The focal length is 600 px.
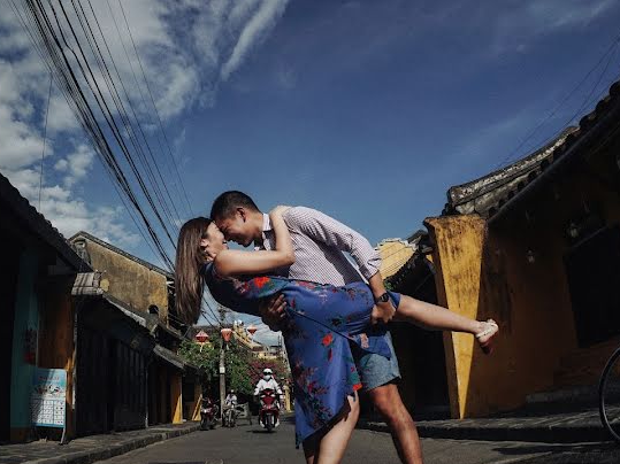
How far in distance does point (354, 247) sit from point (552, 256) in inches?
343

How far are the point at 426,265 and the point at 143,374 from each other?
42.3 feet

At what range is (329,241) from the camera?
2988 mm

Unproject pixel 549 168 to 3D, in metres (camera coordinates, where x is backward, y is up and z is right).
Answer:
(-8.44, 0.84, 3.13)

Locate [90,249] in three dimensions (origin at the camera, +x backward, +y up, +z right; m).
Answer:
(-32.11, -0.97, -12.10)

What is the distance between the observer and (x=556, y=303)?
1064cm

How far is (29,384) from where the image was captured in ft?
29.4

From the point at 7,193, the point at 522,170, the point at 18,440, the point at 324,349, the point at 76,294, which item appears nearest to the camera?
the point at 324,349

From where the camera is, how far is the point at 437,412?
13.2 meters

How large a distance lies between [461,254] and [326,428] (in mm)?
8273

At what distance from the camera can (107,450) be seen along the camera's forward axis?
25.9 ft

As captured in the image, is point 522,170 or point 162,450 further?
point 522,170

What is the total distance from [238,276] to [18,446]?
21.5 feet

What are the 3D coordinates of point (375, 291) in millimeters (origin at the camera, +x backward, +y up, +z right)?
(-2938, -285, 306)

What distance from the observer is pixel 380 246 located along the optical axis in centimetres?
3455

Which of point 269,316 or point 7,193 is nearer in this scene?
point 269,316

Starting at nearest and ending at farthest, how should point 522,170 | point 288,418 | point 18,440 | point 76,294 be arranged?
point 18,440, point 76,294, point 522,170, point 288,418

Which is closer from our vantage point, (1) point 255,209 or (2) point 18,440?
(1) point 255,209

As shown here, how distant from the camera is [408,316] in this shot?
116 inches

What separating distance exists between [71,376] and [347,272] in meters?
8.72

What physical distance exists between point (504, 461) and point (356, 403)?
226 centimetres

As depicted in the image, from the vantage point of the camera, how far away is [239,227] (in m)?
2.97

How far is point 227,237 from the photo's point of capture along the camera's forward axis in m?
3.01
